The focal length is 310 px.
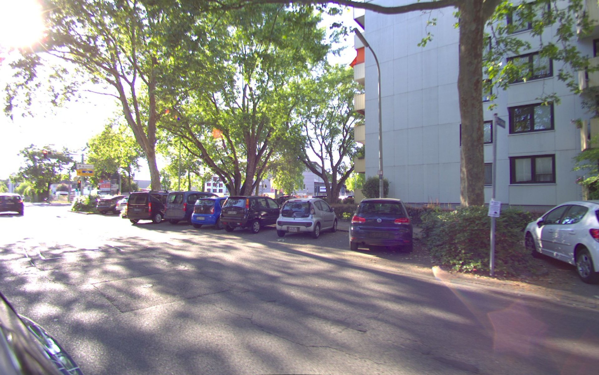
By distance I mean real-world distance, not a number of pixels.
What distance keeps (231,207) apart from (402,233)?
7.41 m

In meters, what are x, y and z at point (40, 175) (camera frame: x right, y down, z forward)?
(-45.96, -1.93, 56.12)

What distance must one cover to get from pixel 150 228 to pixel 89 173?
972 inches

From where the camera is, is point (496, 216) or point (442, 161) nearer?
point (496, 216)

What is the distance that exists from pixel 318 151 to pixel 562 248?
1680 inches

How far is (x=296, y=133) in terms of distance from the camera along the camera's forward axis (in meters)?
41.5

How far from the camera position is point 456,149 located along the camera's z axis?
21.7 m

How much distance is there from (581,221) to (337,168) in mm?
41080

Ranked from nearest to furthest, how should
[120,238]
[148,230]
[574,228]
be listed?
[574,228], [120,238], [148,230]

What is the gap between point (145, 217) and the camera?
17.0 metres

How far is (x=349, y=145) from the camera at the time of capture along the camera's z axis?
166ft

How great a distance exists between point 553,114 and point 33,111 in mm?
31669

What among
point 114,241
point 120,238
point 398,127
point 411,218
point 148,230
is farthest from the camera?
point 398,127

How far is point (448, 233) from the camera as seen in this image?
7061mm

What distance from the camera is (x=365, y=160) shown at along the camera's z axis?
27.5m

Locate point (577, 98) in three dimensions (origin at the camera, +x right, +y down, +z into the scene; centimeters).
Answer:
(1432, -431, 1575)

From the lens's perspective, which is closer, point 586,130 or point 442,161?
point 586,130

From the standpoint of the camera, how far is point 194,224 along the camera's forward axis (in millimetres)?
14870

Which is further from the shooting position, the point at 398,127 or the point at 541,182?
the point at 398,127

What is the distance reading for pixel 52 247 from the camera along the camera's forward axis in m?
9.08

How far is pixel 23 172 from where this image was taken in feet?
184

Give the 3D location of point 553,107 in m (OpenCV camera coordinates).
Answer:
(13.52, -4.01, 16.25)

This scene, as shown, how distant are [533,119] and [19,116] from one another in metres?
34.4
